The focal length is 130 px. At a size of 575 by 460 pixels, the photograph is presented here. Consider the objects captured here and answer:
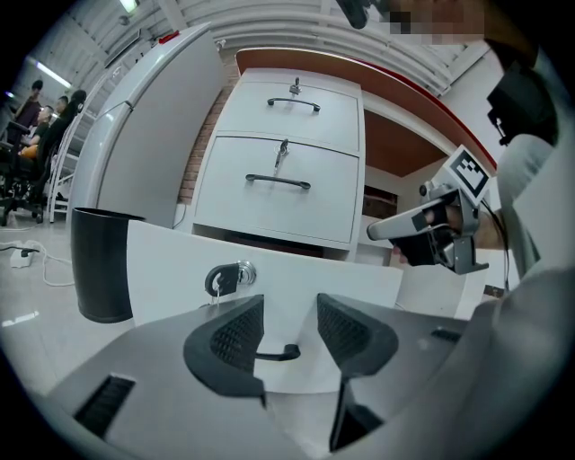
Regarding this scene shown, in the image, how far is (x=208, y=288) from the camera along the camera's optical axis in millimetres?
78

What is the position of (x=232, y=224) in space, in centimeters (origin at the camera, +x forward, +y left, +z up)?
(23.3, 10.2, 1.3)

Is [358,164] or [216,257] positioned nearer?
[216,257]

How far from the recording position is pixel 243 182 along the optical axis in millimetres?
234

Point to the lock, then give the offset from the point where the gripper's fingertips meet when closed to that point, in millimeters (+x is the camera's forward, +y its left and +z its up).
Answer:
(230,278), offset (-20, 50, 20)

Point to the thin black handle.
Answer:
(274, 355)

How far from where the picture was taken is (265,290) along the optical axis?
0.336 ft

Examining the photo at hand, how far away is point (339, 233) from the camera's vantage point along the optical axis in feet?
0.77

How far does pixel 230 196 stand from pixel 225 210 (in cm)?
2.8

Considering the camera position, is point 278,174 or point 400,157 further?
point 400,157

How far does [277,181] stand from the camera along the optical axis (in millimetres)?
235

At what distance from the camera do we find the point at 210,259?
102mm

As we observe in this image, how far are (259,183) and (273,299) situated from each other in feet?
0.65

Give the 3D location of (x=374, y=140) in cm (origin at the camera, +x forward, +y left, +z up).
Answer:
(40.9, -33.0, 35.0)

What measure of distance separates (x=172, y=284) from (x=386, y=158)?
2.636ft

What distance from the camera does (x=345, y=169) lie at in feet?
0.78

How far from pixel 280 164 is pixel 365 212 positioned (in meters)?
0.67

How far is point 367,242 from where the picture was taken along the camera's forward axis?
66.3 centimetres

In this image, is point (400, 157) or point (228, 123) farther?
point (400, 157)
